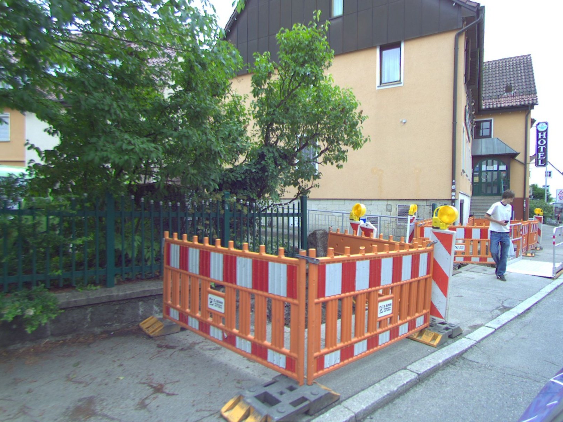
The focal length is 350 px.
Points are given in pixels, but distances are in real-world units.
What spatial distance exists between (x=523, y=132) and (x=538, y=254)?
1312 cm

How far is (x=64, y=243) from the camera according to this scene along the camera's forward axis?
3.93m

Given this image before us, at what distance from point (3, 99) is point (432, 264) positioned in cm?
951

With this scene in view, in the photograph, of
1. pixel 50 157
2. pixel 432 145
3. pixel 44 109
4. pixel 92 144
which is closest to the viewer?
pixel 44 109

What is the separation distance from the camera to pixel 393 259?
32.3 ft

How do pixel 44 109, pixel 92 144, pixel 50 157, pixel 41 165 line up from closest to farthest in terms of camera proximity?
1. pixel 44 109
2. pixel 92 144
3. pixel 50 157
4. pixel 41 165

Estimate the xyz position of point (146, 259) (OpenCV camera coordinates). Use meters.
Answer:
(-1.89, 0.66, 4.90)

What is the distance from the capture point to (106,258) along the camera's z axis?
14.5 ft

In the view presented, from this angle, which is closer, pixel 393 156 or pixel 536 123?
pixel 393 156

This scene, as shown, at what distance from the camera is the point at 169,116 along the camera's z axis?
4.59 metres

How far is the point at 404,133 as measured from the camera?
1153cm

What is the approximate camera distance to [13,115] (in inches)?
784

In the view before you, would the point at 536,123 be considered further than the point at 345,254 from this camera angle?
Yes

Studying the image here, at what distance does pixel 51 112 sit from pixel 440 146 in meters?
10.6

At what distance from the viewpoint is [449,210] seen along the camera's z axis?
35.8 feet

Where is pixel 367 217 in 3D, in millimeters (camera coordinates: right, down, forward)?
(3041, 221, 12281)

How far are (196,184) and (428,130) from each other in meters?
9.24

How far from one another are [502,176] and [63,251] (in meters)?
24.2

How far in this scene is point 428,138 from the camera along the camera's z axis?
36.7 feet

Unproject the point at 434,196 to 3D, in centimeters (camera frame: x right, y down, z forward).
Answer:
(489, -44, 1115)

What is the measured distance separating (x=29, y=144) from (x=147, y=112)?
2.21 m

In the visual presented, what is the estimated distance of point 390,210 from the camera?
39.0ft

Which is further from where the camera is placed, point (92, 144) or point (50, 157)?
point (50, 157)
